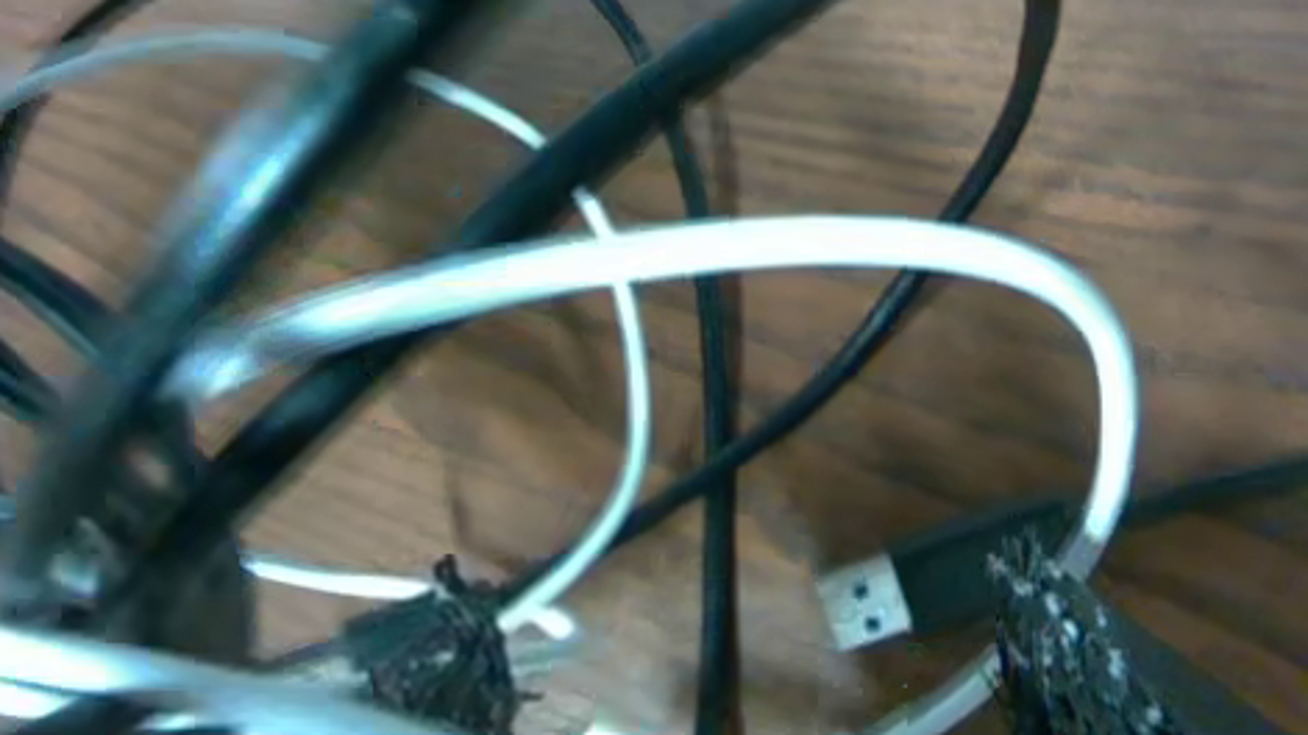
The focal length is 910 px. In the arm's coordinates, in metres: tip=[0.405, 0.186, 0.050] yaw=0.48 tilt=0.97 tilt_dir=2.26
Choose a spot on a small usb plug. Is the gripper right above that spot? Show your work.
Small usb plug: at (875, 594)
Going straight down, the gripper lands at: (829, 728)
Offset right in the picture ≈ 0.008 m
Offset up in the picture ≈ 0.020 m
Picture right, in the arm's axes = (cos(yaw), sin(yaw)) = (cos(0.48), sin(0.48)) = (0.887, 0.462)
Picture up, in the arm's axes = (-sin(yaw), cos(yaw)) = (-0.462, 0.887)
Move = offset right × picture right + offset up × picture up = 0.008 × (0.887, 0.462) + 0.020 × (-0.462, 0.887) = (-0.002, 0.021) m
Goal = tip + move = (0.405, 0.186) + (-0.002, 0.021) = (0.403, 0.207) m
Length of the move = √((-0.002)² + 0.021²) = 0.021 m
Lined up (within 0.02 m)? 0.021 ≥ 0.02, so no
